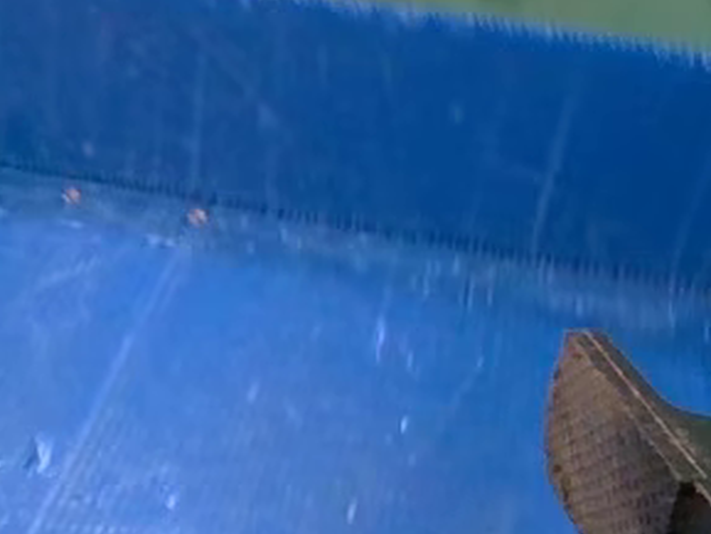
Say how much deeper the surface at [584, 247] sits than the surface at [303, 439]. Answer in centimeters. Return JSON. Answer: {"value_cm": 7.4}
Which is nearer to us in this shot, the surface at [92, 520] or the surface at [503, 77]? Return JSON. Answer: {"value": "surface at [92, 520]"}
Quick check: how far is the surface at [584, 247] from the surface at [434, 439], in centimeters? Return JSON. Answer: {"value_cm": 10.5}
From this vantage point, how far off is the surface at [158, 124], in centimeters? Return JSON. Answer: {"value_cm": 40.4}
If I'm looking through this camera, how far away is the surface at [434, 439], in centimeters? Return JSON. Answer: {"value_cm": 33.5}
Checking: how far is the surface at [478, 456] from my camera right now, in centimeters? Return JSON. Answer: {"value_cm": 33.2}
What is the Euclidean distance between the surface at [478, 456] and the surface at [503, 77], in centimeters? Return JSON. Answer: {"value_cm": 12.8}
